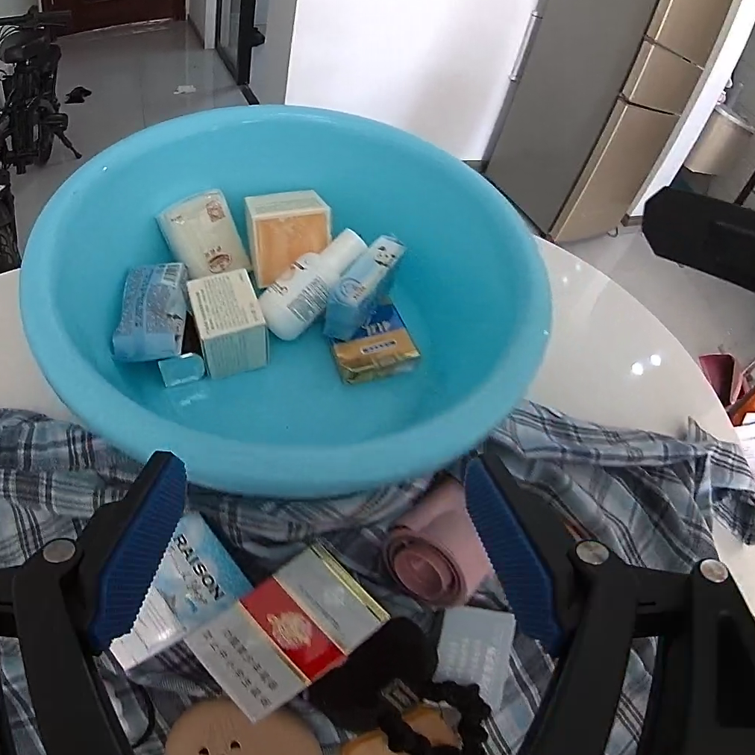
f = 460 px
**Question:** Starting at the blue packet located at 149,330 in the picture, which direction, right or left, leads horizontally to the bicycle located at 13,134?
**Answer:** left

**Question:** Which way would a fan aimed from the blue packet located at 149,330 at the bicycle located at 13,134 push the air, right or left as seen by the camera?
**Answer:** left

